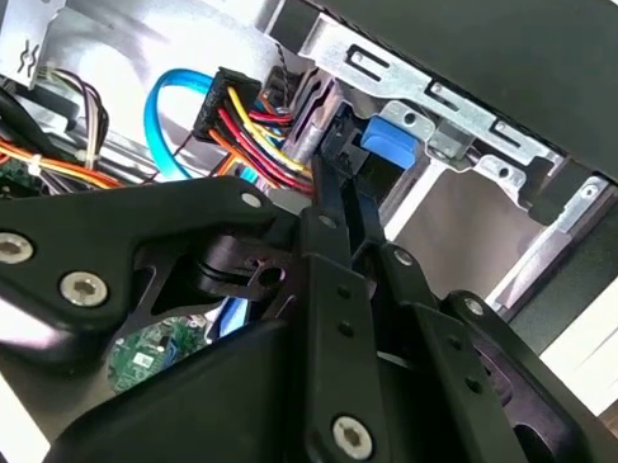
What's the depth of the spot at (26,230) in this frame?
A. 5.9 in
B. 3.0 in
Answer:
B.
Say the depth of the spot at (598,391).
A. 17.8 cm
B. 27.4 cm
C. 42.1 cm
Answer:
C.
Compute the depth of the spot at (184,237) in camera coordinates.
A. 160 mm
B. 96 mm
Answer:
B.
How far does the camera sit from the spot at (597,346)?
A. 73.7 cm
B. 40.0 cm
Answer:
B.
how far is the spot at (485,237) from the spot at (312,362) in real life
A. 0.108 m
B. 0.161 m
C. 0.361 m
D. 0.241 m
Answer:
B.
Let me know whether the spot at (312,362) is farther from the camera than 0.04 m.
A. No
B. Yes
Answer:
B.
